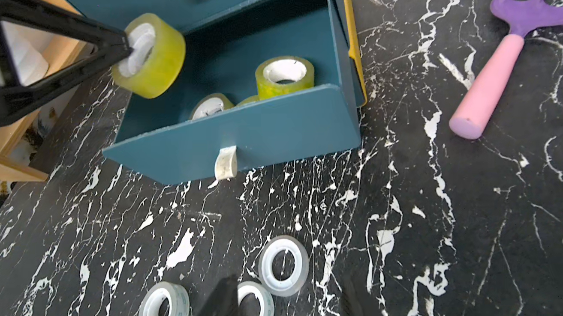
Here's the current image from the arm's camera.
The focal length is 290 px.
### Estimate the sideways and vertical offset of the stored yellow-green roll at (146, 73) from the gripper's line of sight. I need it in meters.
0.099m to the left, 0.031m up

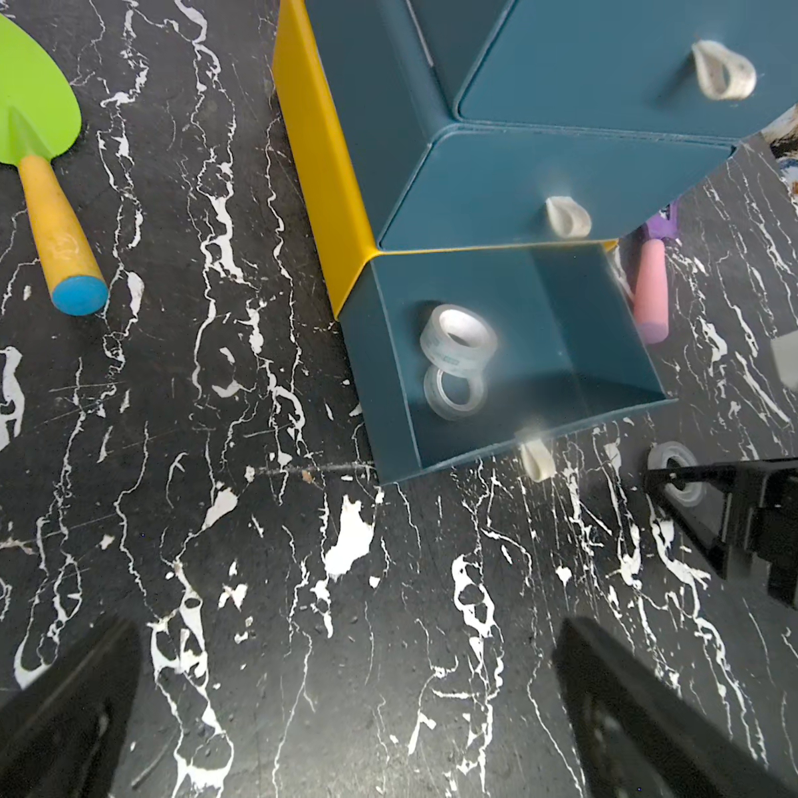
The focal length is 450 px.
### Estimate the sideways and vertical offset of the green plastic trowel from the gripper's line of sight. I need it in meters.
0.210m to the left, 0.115m up

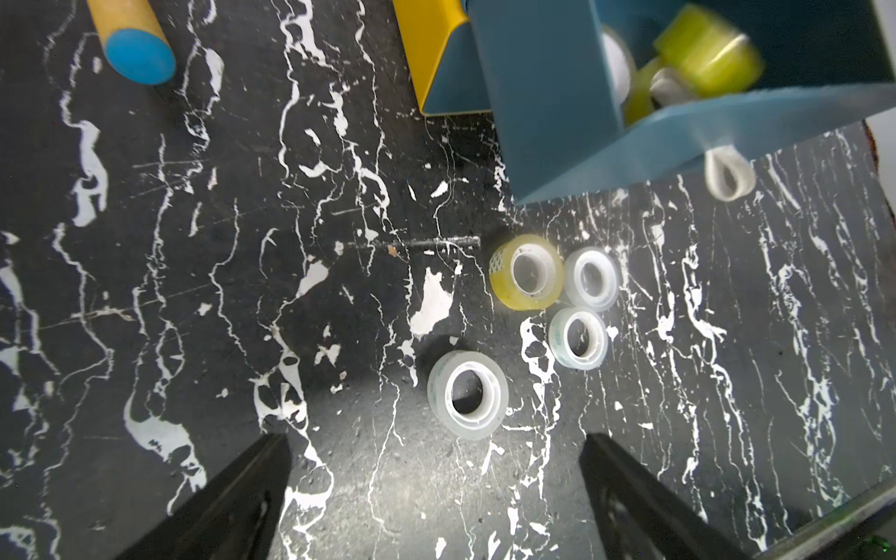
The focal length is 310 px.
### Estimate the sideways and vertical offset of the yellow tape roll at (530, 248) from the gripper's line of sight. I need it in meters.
0.063m to the right, 0.005m up

